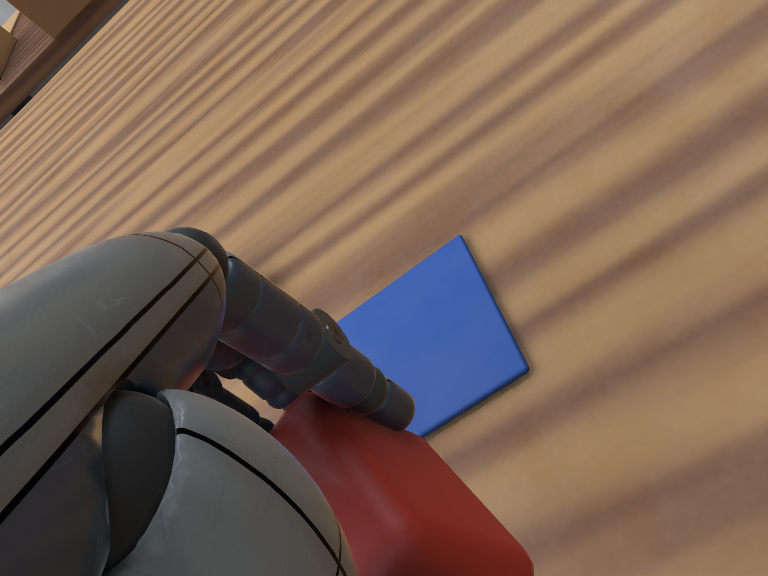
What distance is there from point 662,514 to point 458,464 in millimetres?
89

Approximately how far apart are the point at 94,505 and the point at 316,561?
0.100ft

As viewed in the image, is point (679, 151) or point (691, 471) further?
point (679, 151)

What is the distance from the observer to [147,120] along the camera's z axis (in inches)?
31.53

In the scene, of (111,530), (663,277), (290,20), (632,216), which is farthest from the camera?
(290,20)

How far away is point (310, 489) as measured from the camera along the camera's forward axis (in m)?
0.091

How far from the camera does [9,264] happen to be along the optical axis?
0.838 m

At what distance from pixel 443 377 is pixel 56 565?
0.872ft

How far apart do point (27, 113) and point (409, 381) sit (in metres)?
1.200

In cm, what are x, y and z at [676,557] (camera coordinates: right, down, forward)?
(10.0, 9.2, 22.6)

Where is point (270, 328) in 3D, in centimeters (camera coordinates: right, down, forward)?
(-2.5, 0.9, 14.3)

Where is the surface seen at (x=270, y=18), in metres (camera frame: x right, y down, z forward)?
(-0.125, -0.296, 0.726)

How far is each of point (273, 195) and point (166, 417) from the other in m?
0.451

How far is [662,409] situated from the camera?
254 mm

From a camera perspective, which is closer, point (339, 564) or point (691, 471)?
point (339, 564)

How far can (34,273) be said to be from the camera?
9.7cm

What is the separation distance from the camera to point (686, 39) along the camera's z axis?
344mm

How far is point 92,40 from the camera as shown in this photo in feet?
4.030

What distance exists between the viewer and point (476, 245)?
359 mm

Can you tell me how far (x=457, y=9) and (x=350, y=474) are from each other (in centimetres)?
43.4

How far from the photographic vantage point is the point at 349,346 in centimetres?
16.8

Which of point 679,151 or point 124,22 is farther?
point 124,22

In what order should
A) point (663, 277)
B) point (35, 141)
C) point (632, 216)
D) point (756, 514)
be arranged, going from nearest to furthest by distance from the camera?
point (756, 514) → point (663, 277) → point (632, 216) → point (35, 141)
